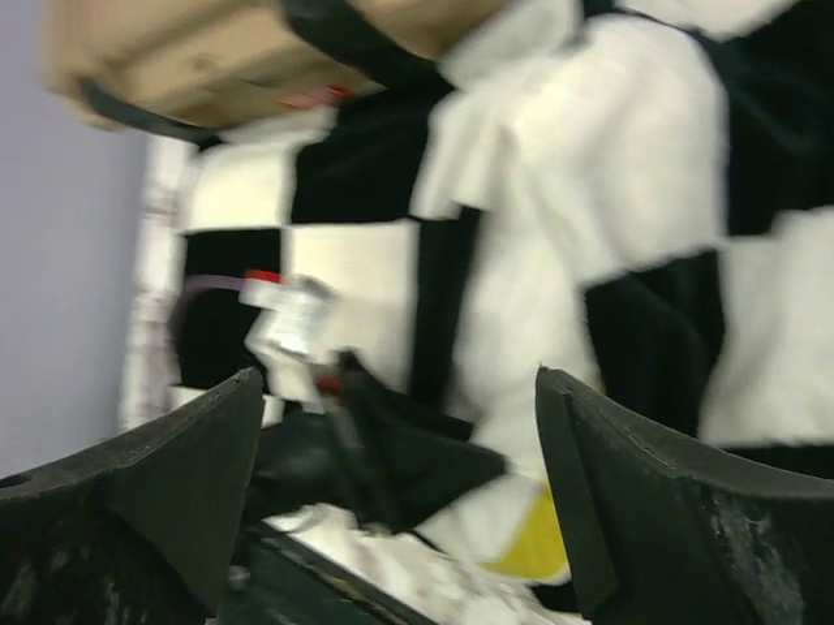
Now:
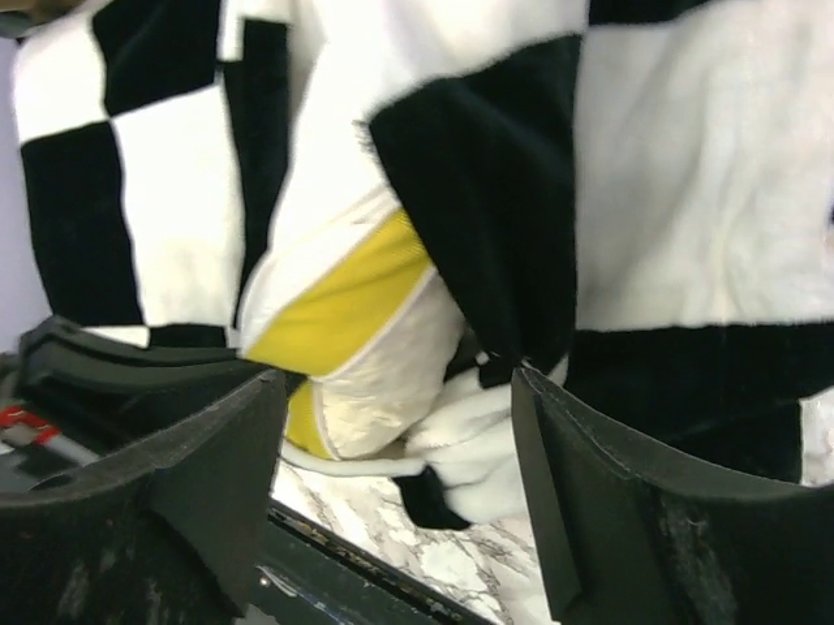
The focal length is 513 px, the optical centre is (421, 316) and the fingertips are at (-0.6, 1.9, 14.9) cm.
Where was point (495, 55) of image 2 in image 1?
[652, 264]
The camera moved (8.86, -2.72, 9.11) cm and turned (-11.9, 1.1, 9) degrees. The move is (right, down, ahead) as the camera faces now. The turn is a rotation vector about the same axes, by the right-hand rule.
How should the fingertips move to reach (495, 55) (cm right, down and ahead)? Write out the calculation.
In image 1: (652, 264)
Lens distortion: small
With the camera's turn undone = (652, 264) rotated by (11.9, -1.1, -9) degrees = (632, 117)
Disparity in x = 632 − 495 = 137 px
Pixels from centre = 632 − 421 = 211 px
Depth = (focal length × move right − pixels from centre × move ahead) ÷ disparity = (513 × 8.86 − 211 × 9.11) ÷ 137 = (4545.18 − 1922.21) ÷ 137 = 2622.97 ÷ 137 = 19.1 cm
Right of the camera = (x − centre x) × depth ÷ focal length = (495 − 421) × 19.1 ÷ 513 = 2.8 cm
Down from the camera = (y − centre y) × depth ÷ focal length = (55 − 316) × 19.1 ÷ 513 = -9.7 cm
From the fingertips = (right, down, depth) − fingertips = (2.8, -9.7, 19.1) − (-0.6, 1.9, 14.9) = (3.4, -11.6, 4.2) cm
Between the fingers? no
